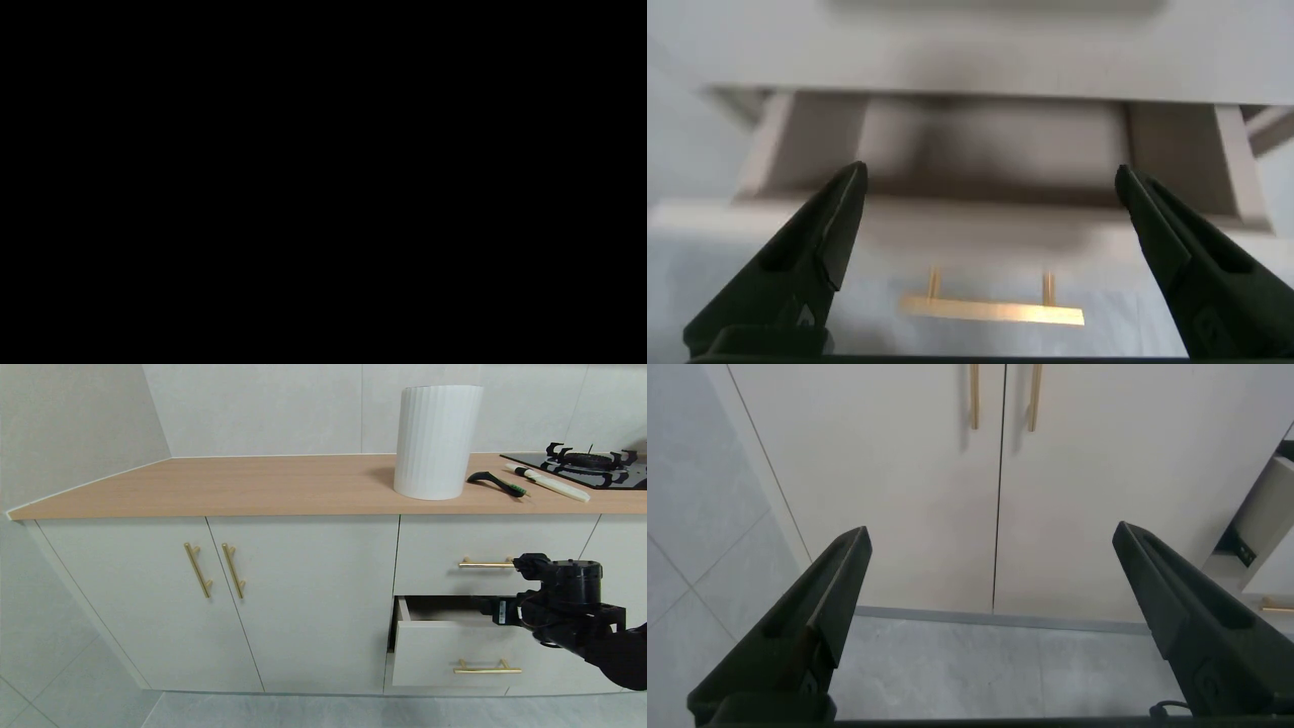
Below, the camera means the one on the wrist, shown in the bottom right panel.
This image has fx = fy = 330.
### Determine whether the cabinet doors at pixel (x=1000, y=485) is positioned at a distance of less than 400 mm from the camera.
No.

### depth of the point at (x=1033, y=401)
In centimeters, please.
Approximately 43.9 cm.

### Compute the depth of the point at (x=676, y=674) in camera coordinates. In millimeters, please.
Somewhere near 457 mm.

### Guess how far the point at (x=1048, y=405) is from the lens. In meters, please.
0.464 m, roughly.

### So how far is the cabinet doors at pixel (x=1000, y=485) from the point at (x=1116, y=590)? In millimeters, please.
Close to 356 mm.

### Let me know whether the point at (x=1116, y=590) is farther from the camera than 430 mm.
Yes.

